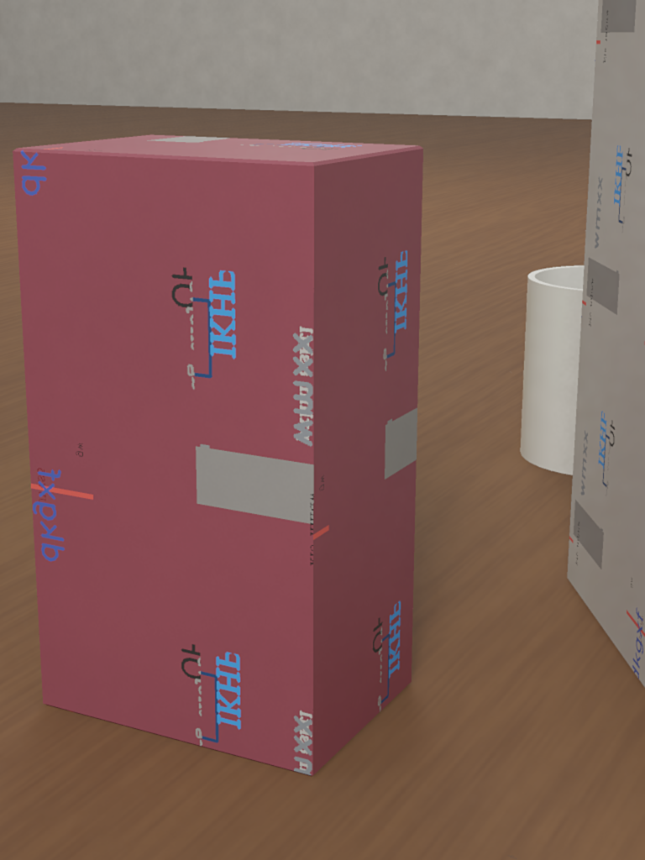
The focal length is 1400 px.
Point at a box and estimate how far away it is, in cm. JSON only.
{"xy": [223, 433], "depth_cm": 36.7}
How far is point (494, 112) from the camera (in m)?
3.705
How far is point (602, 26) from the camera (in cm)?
46.2
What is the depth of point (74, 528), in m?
0.399
